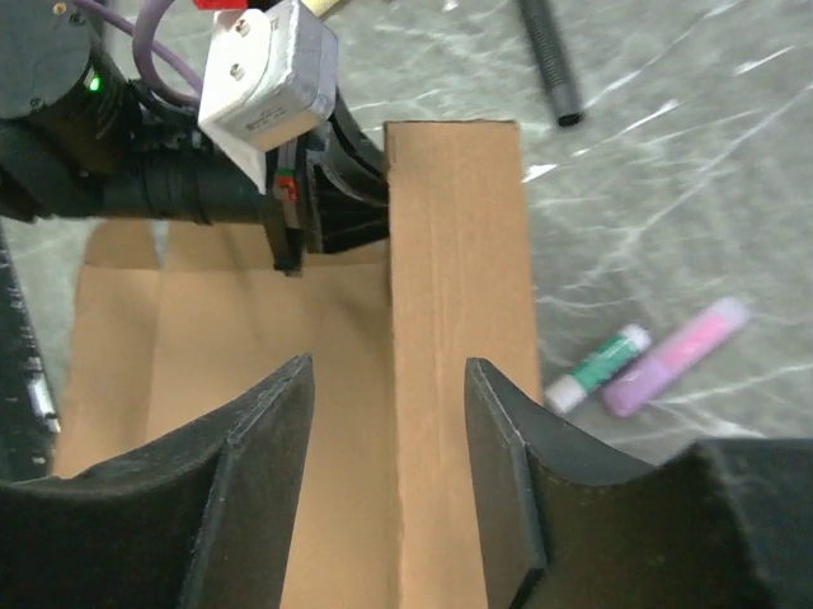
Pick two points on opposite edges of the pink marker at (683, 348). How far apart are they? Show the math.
Real size ~ 12.7 cm
Edges: (608, 409), (741, 302)
Size in the image = sqrt((741 - 608)**2 + (409 - 302)**2) = 171 px
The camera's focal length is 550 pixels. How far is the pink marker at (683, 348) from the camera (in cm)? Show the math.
Depth = focal length * real size / size in the image = 550 * 12.7 / 171 = 40.8 cm
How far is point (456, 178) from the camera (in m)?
0.24
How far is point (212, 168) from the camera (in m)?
0.26
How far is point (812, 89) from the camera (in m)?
0.44
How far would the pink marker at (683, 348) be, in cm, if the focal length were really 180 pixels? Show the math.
Depth = focal length * real size / size in the image = 180 * 12.7 / 171 = 13.4 cm
